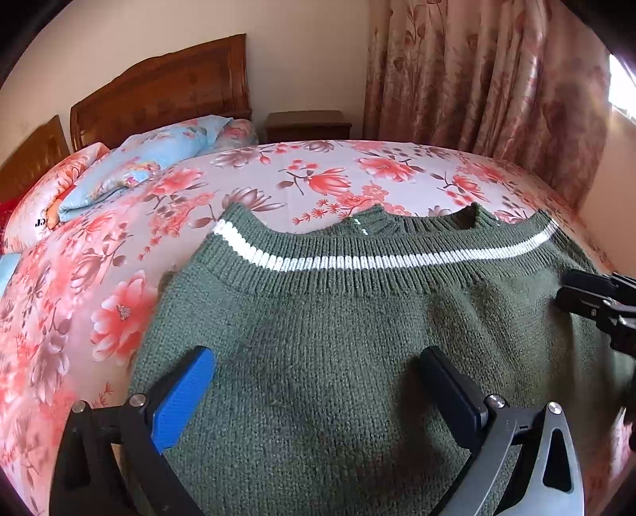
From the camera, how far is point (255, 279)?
140mm

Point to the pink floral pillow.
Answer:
(39, 206)

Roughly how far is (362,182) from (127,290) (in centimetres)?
26.4

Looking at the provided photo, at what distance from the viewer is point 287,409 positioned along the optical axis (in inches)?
3.61

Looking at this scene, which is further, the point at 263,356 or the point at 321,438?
the point at 263,356

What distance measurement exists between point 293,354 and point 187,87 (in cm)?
167.1

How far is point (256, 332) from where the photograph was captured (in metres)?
0.119

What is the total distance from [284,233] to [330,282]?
0.050 metres

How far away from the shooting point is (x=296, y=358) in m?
0.107

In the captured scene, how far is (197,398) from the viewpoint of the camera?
0.085m

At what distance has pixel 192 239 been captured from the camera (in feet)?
0.661

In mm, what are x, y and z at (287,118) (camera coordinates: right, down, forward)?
(-169, -927, 1213)

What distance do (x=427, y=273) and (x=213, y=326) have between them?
0.128 meters

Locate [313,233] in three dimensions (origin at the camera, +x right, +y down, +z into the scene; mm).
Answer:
(-2, -33, 187)

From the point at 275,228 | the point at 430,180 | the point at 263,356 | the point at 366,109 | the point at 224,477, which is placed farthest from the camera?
the point at 366,109

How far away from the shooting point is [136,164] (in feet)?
1.810

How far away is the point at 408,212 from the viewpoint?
0.225m

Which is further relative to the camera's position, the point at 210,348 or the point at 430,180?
the point at 430,180
